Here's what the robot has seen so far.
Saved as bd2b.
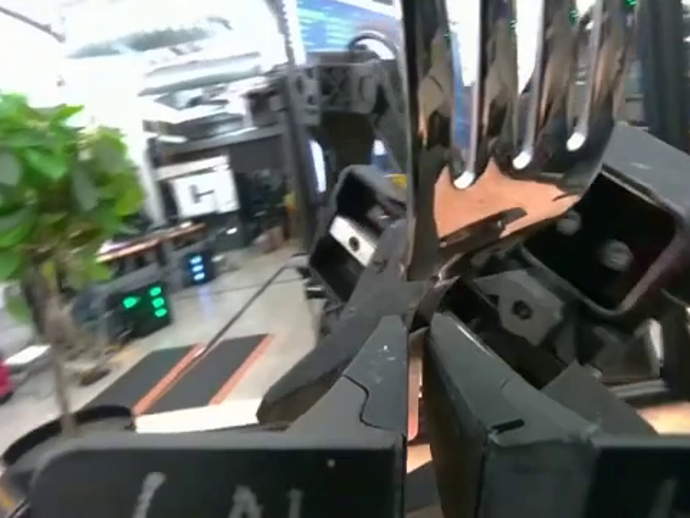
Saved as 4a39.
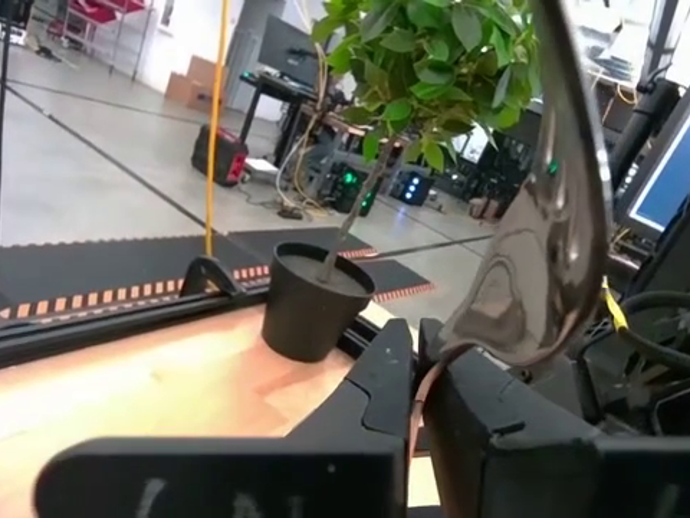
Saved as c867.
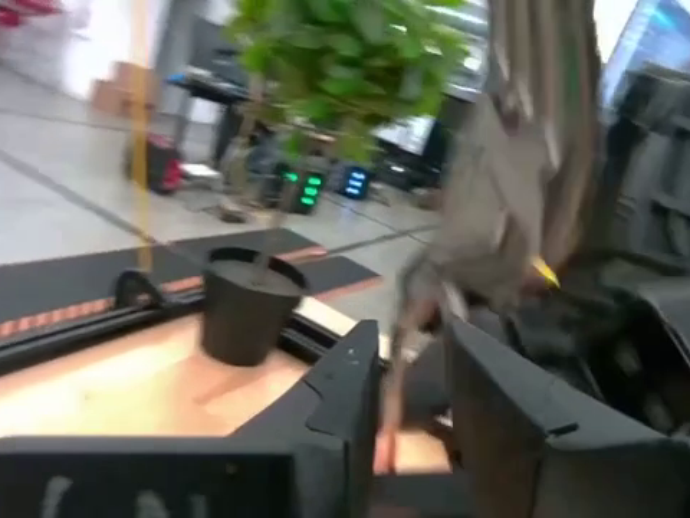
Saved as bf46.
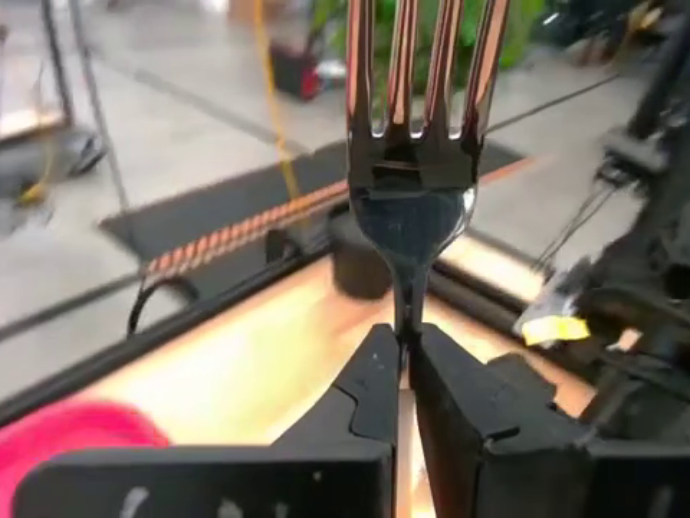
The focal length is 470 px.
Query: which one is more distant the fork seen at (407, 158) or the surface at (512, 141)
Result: The surface at (512, 141)
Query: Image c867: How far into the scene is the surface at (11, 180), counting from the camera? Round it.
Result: 10 feet
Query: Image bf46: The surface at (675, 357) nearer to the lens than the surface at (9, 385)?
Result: Yes
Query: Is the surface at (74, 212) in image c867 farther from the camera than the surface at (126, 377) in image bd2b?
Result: No
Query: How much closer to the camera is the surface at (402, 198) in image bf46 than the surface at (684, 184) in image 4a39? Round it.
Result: 2 feet
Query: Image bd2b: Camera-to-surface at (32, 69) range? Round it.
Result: 15 feet
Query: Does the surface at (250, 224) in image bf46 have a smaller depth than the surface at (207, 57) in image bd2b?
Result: Yes
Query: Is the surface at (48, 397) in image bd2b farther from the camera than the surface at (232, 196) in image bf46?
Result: Yes
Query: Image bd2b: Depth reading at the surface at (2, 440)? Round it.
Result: 9 feet
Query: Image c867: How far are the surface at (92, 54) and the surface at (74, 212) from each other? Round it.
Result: 12 feet
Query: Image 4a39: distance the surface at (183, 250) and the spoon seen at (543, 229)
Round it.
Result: 9 feet
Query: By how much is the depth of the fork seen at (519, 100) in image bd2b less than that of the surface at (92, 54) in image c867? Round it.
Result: 18 feet
